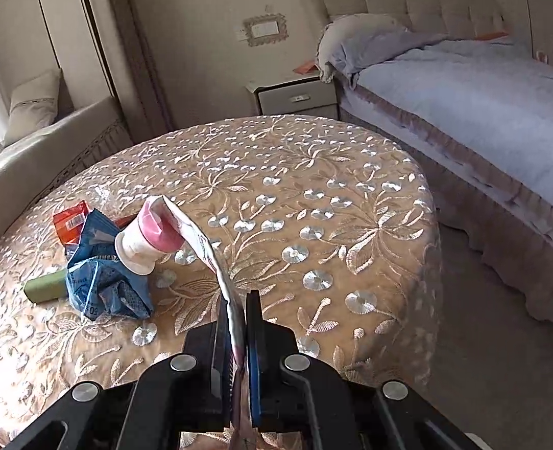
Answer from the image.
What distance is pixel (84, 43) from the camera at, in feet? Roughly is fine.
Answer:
That's 4 feet.
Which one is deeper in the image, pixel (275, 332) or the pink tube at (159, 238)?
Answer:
I think the pink tube at (159, 238).
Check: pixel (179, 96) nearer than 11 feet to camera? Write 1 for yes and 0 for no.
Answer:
1
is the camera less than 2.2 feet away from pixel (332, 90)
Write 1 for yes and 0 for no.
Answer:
0
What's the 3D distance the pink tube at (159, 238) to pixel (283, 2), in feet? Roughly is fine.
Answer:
My estimate is 7 feet.
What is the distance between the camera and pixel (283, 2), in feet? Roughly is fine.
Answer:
Estimated at 5 feet.
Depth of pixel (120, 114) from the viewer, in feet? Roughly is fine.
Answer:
Roughly 5 feet.
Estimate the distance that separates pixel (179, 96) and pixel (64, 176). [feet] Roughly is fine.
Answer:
The distance is about 4 feet.
